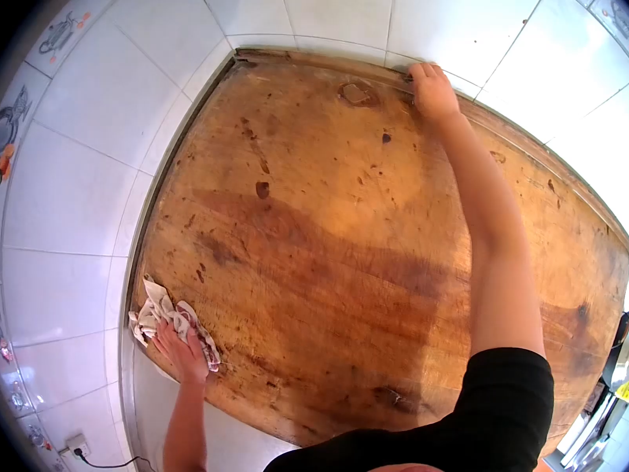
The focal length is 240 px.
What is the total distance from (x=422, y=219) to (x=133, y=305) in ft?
2.143

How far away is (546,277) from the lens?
1.078 ft

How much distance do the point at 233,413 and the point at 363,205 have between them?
50.3 cm

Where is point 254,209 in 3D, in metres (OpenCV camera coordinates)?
(-0.109, -0.048, 0.426)

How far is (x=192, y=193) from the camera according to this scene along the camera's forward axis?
44.8 cm

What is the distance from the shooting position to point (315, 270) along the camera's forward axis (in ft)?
1.307

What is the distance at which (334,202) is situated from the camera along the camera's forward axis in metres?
0.407

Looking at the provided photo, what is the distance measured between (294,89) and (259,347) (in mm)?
519

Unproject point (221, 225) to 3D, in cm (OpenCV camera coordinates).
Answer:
(-17.6, -2.0, 43.0)

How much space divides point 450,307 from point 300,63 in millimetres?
590

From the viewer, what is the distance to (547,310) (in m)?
0.318

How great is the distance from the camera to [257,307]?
0.404 m

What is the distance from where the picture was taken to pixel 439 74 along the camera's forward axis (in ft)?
1.003

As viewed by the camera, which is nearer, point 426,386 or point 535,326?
point 535,326

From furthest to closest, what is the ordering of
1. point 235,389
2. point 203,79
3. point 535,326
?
point 203,79
point 235,389
point 535,326

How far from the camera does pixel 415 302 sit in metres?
0.368

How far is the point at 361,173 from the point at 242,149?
0.237 meters

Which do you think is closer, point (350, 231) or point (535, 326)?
point (535, 326)

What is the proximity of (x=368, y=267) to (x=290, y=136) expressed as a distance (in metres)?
0.281

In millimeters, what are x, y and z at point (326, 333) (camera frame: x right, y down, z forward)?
(19, 165, 385)

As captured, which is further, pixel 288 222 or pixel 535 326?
pixel 288 222

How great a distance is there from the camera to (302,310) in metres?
0.394

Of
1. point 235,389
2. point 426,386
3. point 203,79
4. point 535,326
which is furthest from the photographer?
point 203,79
